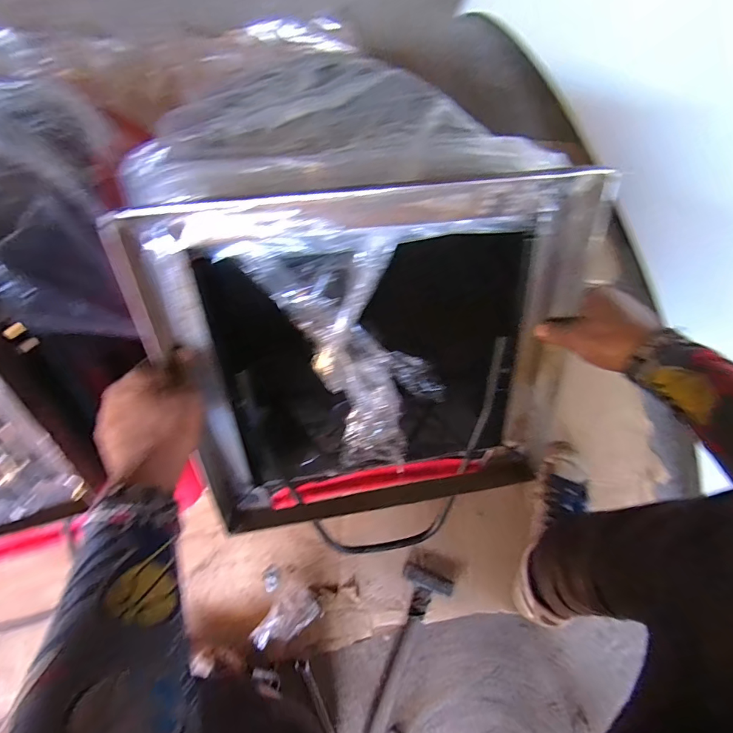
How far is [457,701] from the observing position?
63.2 centimetres

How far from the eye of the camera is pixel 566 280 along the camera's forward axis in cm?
42.3

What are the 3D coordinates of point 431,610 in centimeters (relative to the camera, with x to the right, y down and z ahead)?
(10.3, 38.6, 65.4)

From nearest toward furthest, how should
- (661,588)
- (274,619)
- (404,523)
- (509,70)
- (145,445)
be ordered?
1. (145,445)
2. (661,588)
3. (274,619)
4. (404,523)
5. (509,70)

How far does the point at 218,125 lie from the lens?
0.51 meters

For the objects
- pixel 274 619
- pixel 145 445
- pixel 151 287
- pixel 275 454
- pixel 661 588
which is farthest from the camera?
pixel 275 454

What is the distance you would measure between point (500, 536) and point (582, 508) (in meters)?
0.14

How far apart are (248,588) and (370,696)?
0.24 metres

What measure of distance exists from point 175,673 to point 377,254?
1.208ft

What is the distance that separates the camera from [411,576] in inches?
26.57

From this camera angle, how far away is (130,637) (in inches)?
8.86

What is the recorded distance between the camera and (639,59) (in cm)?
61.3

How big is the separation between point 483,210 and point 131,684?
16.17 inches

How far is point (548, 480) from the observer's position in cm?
68.3

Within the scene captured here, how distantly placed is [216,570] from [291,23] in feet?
4.07

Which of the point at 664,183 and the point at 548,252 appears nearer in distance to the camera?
the point at 548,252

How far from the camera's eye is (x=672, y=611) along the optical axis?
38.3 cm

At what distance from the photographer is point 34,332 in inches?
16.78

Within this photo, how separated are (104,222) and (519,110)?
1.09 meters

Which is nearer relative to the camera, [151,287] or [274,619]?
[151,287]

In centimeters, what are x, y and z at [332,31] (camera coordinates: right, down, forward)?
(-8.4, -83.7, 103.3)

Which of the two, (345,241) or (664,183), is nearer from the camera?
(345,241)

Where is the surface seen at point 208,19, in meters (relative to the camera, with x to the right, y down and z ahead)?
(-0.540, -1.185, 1.412)
